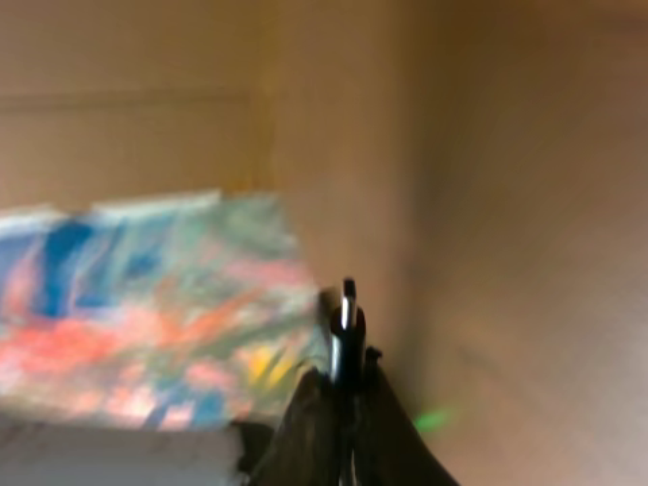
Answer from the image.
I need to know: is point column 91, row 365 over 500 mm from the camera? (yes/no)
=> yes
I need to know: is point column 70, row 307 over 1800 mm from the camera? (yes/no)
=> no
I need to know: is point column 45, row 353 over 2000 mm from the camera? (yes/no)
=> no
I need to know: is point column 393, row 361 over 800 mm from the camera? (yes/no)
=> no
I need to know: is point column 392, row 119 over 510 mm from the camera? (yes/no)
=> no
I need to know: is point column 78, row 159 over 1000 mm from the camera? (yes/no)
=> no
